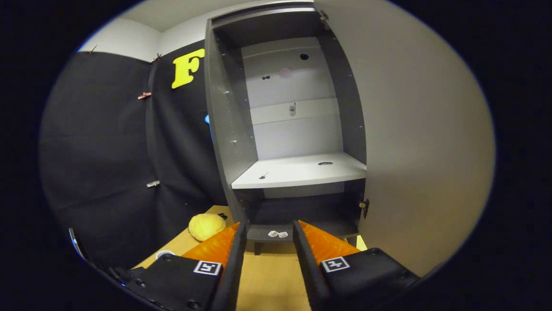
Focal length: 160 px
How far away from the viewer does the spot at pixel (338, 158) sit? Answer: 47.7 centimetres
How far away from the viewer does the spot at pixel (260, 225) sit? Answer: 45.7 centimetres
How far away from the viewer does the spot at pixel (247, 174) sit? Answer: 45.2 centimetres
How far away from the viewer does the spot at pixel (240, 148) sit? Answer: 46.6 centimetres
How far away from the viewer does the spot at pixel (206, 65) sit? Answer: 32.0 centimetres
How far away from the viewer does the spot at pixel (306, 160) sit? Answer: 51.5 centimetres
